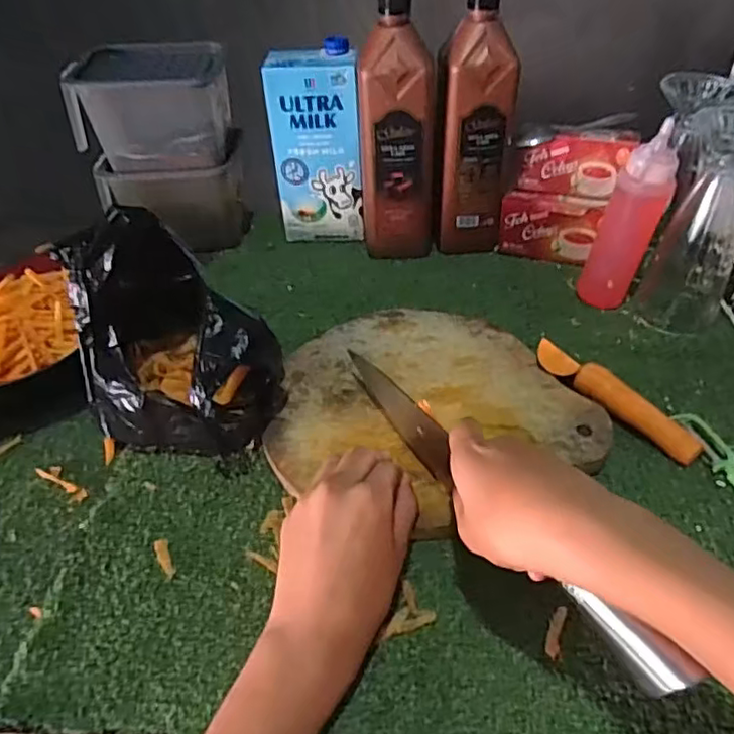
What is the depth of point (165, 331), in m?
0.413
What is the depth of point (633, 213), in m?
0.558
